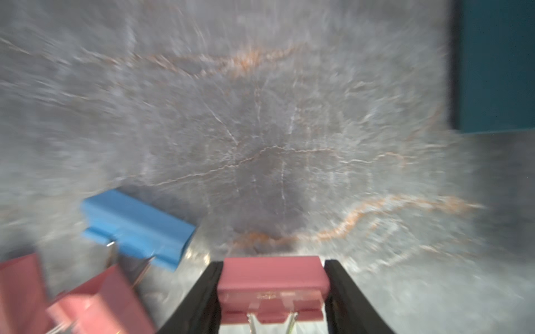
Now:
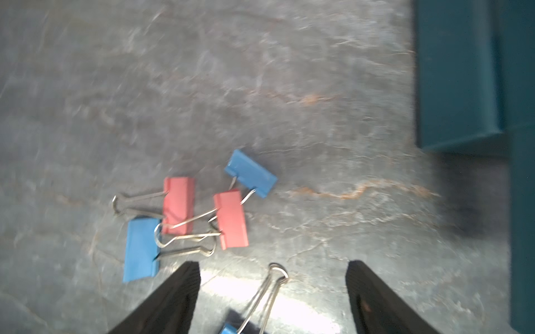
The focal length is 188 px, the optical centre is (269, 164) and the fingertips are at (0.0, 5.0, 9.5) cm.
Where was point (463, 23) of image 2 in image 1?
out of view
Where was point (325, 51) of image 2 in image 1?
out of view
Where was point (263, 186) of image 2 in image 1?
[168, 250]
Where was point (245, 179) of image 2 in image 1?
[133, 243]
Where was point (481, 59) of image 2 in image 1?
out of view
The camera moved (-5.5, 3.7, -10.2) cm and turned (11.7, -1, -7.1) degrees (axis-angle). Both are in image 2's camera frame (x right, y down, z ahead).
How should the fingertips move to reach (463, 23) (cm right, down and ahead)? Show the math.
Match in image 1: out of view, so can't triangulate
Estimated depth ≈ 17.7 cm
Right of the camera ≈ 18.4 cm
Down from the camera ≈ -12.5 cm
Offset = (right, down, depth) - fingertips = (18.4, -12.5, 17.7) - (0.0, 5.0, 9.5) = (18.4, -17.5, 8.2) cm
Between the fingers? no
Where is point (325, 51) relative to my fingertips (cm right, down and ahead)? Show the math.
Match in image 1: out of view, so can't triangulate
Estimated depth ≈ 22.9 cm
Right of the camera ≈ 6.9 cm
Down from the camera ≈ -12.9 cm
Offset = (right, down, depth) - fingertips = (6.9, -12.9, 22.9) - (0.0, 5.0, 9.5) = (6.9, -17.9, 13.4) cm
Between the fingers? no
